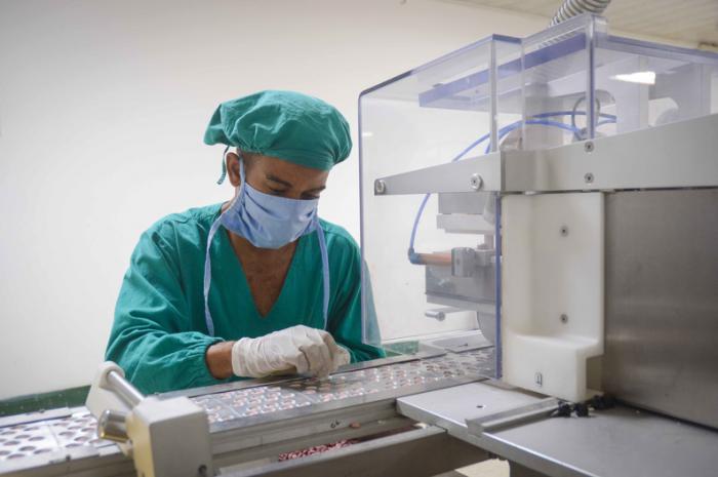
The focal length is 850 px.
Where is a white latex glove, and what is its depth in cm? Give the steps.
Pixel: (288, 353)
Opposite edges: (232, 356), (346, 350)
Apparent span = √((346 - 232)² + (356 - 350)²) = 114 px
Physical span ≈ 19.2 cm
Distance from the camera = focal length · physical span / apparent span = 850 · 19.2 / 114 = 143.2 cm
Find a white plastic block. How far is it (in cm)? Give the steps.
Pixel: (552, 290)
Opposite edges: (550, 395), (554, 194)
Apparent span = √((554 - 550)² + (395 - 194)²) = 201 px
Physical span ≈ 29.6 cm
Distance from the camera = focal length · physical span / apparent span = 850 · 29.6 / 201 = 125.2 cm
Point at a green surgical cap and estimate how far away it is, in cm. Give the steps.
Pixel: (283, 128)
Opposite edges: (211, 118), (351, 138)
Apparent span = √((351 - 211)² + (138 - 118)²) = 141 px
Physical span ≈ 27.0 cm
Distance from the camera = focal length · physical span / apparent span = 850 · 27.0 / 141 = 162.8 cm
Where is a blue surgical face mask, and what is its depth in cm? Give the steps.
Pixel: (266, 230)
Opposite edges: (206, 248), (315, 215)
Apparent span = √((315 - 206)² + (248 - 215)²) = 114 px
Physical span ≈ 23.0 cm
Distance from the camera = focal length · physical span / apparent span = 850 · 23.0 / 114 = 171.5 cm
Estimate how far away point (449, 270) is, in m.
1.434
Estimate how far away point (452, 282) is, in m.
1.429
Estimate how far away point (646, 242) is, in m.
1.164
